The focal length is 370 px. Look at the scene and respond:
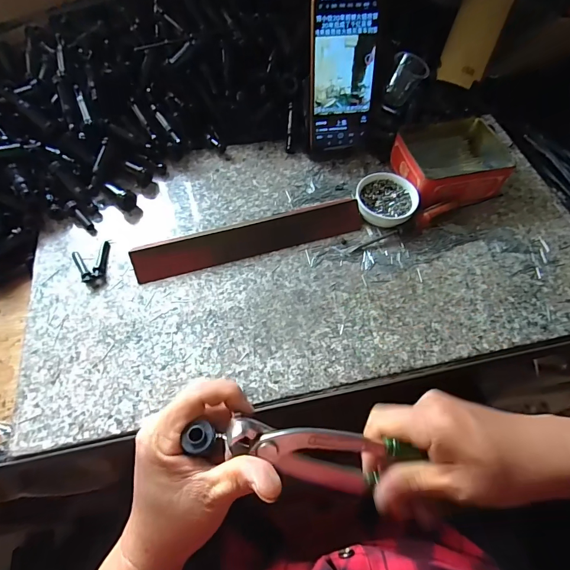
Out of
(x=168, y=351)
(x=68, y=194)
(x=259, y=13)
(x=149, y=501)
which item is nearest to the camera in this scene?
(x=149, y=501)

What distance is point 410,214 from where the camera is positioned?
0.430 metres

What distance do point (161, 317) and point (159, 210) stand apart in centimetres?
15.8

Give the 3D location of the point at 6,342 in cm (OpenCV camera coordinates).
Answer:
(-29.5, 6.1, 39.4)

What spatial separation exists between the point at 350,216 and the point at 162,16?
35.4cm

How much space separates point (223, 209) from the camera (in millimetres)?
459

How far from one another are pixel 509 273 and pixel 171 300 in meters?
0.377

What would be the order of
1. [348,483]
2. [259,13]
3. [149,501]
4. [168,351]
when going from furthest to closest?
[259,13] > [168,351] > [348,483] > [149,501]

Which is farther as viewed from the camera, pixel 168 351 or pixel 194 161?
pixel 194 161

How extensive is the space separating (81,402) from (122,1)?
50.7 centimetres

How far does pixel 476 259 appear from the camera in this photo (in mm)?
432

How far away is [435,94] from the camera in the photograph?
1.714 ft

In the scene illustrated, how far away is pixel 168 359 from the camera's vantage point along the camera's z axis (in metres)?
0.358

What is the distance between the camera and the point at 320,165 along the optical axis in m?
0.504

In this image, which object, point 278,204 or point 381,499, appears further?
point 278,204

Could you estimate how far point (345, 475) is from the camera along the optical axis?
0.259 m

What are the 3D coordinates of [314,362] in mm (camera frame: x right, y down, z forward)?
(29, 75, 360)

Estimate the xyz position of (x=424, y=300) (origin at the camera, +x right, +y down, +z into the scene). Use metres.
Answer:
(0.150, 0.017, 0.399)

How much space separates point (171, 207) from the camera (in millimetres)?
466

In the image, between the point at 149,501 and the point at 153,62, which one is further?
the point at 153,62

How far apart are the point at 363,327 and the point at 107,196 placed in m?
0.349

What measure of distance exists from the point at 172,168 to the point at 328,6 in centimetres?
26.1

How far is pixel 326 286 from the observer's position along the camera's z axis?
405 millimetres
